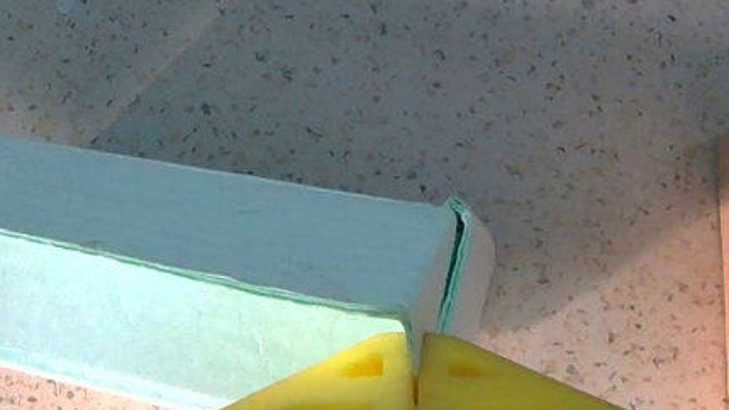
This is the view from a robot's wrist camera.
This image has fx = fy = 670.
* **side shift to align with the paper box @ (202, 232) (cm; count right as positive):** -4
* **tool tip to the paper box @ (202, 232) along axis (cm):** 2
